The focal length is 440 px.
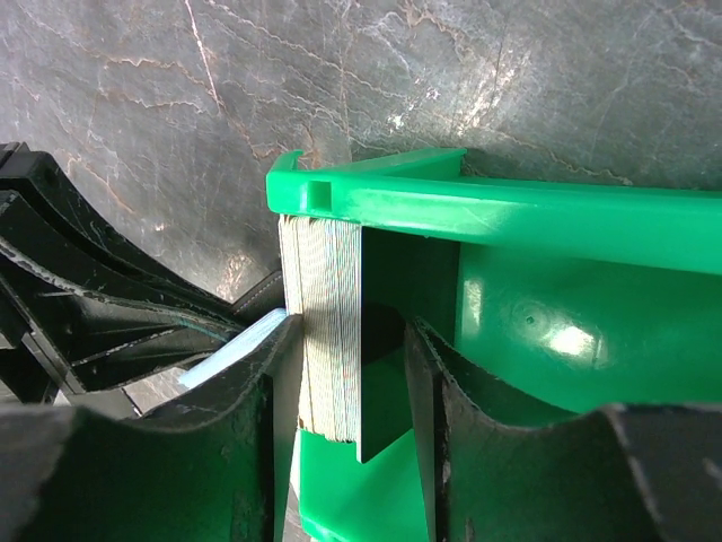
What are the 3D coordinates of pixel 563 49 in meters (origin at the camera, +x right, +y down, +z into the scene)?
(0.062, -0.068, 0.133)

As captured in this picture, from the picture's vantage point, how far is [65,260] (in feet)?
0.519

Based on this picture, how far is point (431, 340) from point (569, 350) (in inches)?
2.72

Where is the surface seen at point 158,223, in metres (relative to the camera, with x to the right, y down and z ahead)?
(-0.129, -0.032, 0.283)

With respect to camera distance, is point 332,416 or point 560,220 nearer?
point 560,220

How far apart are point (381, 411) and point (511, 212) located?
0.092 meters

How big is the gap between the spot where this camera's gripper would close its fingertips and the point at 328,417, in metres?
0.034

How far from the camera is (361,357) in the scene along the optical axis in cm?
13.6

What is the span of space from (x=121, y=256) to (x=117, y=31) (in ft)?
0.480

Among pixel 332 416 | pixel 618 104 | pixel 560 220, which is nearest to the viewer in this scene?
pixel 560 220

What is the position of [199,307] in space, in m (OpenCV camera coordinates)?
(-0.070, 0.015, 0.192)

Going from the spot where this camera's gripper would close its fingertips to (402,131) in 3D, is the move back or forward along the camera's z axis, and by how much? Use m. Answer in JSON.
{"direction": "forward", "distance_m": 0.022}

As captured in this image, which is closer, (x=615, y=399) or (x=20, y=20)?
(x=615, y=399)

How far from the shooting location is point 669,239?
72 mm

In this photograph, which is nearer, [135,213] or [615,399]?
[615,399]

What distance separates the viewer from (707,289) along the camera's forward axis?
0.128 meters

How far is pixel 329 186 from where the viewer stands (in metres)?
0.106

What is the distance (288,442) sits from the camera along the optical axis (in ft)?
0.351

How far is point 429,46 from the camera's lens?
15.5 cm

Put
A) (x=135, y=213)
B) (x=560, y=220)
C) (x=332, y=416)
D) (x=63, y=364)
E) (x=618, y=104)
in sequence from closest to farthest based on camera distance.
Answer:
(x=560, y=220)
(x=618, y=104)
(x=332, y=416)
(x=63, y=364)
(x=135, y=213)

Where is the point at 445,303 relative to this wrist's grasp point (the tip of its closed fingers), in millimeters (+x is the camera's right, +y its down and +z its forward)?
(35, -6, 20)

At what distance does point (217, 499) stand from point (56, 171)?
166 millimetres

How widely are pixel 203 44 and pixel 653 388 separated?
0.785 ft

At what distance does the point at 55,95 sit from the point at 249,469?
34.3 cm

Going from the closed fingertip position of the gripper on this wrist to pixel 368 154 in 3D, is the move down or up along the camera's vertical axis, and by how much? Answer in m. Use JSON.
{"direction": "up", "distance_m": 0.066}

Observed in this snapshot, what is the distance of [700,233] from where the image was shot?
7.0 cm

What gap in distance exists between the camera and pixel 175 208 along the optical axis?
268mm
